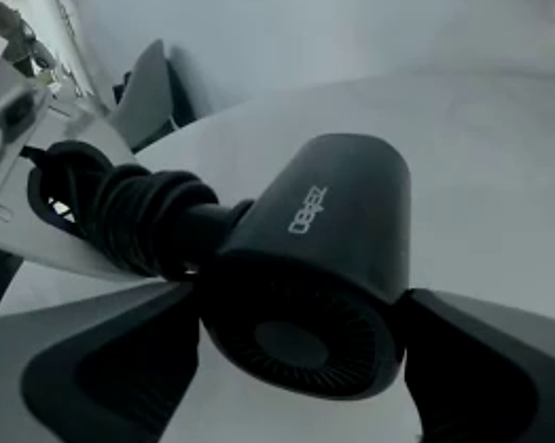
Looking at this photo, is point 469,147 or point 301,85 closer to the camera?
point 469,147

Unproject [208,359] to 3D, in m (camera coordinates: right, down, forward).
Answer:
(-0.039, 0.080, 0.186)

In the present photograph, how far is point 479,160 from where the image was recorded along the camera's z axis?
0.236 meters

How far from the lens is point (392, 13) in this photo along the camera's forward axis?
39.7 cm

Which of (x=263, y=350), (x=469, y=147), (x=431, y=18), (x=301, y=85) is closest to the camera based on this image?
(x=263, y=350)

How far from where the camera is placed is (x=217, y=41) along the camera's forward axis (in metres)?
0.792

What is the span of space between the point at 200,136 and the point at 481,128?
1.071 ft

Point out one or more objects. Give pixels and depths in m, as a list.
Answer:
- hair dryer [331, 232]: 0.092 m

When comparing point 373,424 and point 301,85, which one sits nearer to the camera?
point 373,424

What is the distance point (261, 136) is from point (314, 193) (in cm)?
27.2

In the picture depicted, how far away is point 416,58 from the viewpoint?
42.3 cm

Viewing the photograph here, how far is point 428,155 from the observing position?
258 millimetres

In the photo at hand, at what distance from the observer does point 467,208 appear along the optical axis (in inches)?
8.26

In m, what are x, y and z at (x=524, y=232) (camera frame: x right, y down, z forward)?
(0.161, 0.016, 0.181)

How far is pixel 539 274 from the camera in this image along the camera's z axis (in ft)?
0.527

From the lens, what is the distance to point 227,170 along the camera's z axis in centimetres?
31.9

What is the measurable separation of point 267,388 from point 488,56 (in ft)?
1.486

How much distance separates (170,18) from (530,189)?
1124 mm
